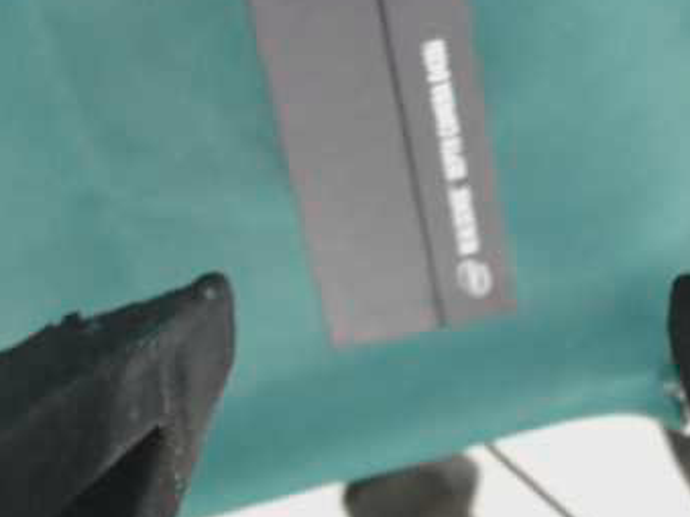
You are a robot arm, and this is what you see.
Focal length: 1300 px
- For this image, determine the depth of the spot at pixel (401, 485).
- 48.7 centimetres
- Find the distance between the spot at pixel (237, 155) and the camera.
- 41.6 centimetres
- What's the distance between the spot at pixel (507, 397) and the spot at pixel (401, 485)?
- 5.3 centimetres
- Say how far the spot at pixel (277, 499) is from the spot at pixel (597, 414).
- 12.4 centimetres
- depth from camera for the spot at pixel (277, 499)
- 48.6 centimetres
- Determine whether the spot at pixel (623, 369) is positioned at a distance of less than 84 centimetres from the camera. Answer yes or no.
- yes
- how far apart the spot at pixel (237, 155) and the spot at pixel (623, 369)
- 16.5 centimetres
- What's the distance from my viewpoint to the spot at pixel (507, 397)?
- 47.3 centimetres
